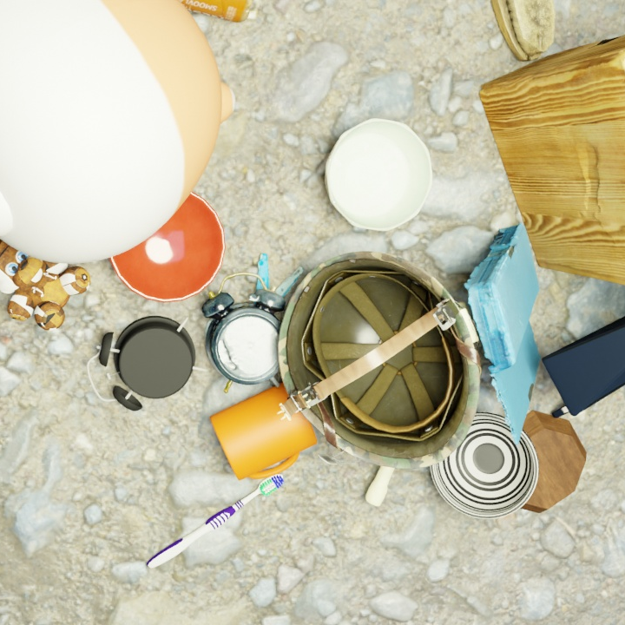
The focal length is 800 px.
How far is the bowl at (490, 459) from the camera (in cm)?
93.4
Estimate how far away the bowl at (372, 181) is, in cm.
86.0
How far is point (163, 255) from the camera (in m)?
0.829
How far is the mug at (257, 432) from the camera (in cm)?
88.9
